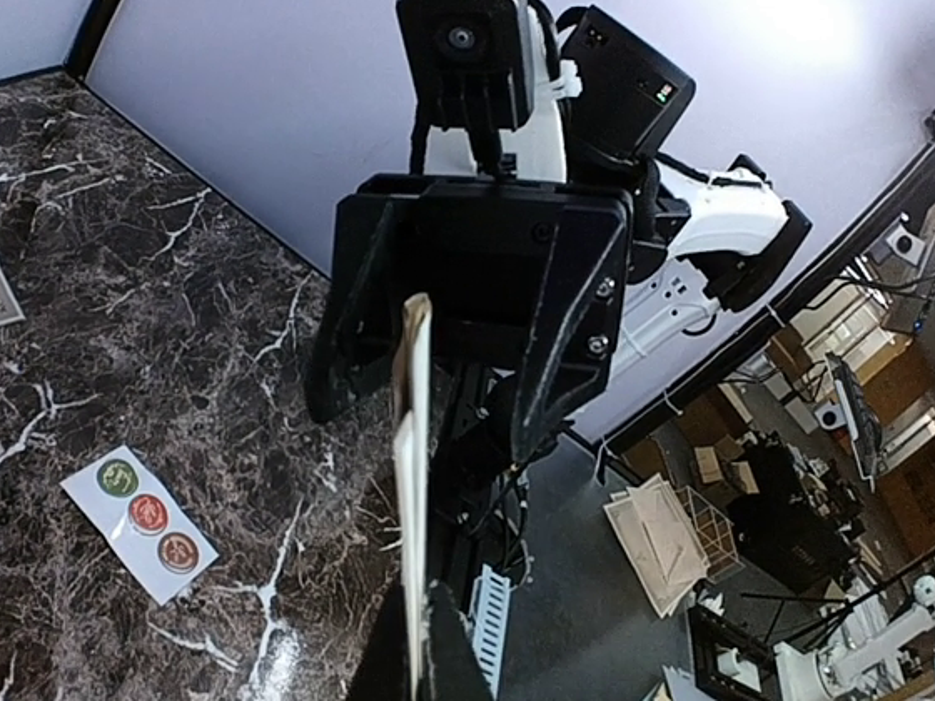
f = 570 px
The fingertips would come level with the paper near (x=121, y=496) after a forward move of 21.5 centimetres.
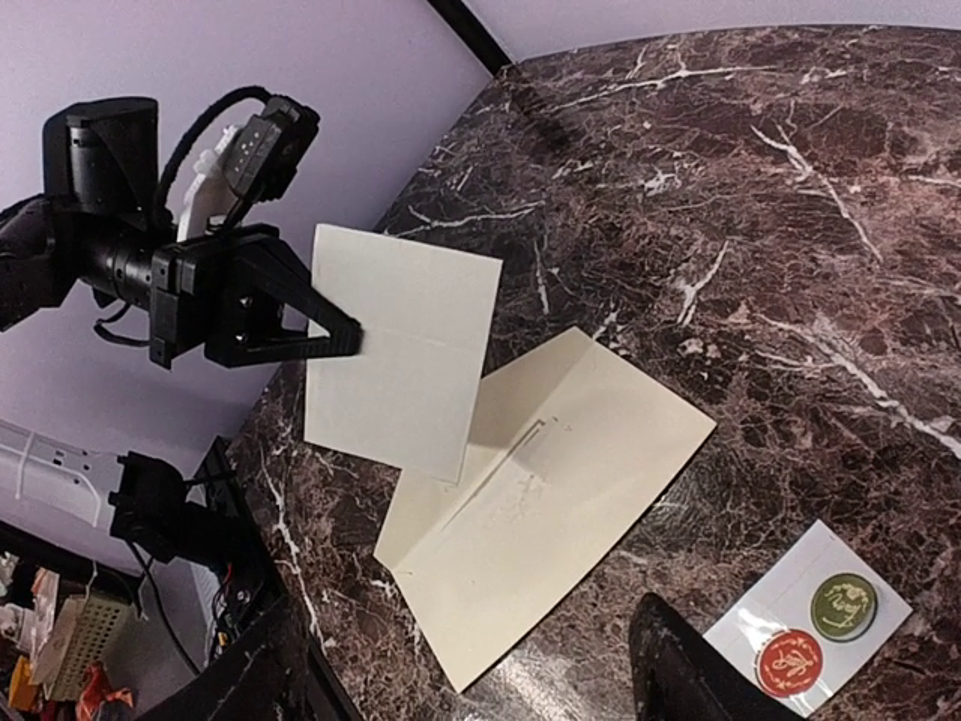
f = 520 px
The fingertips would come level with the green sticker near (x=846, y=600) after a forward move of 4.6 centimetres.
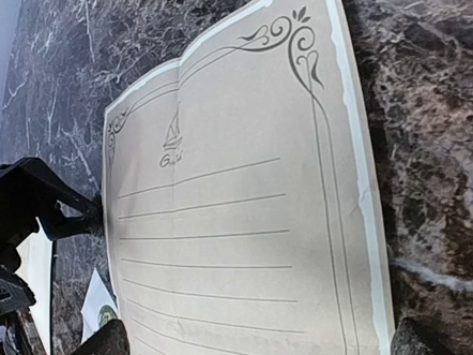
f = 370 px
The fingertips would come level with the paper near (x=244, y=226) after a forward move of 5.0 centimetres.
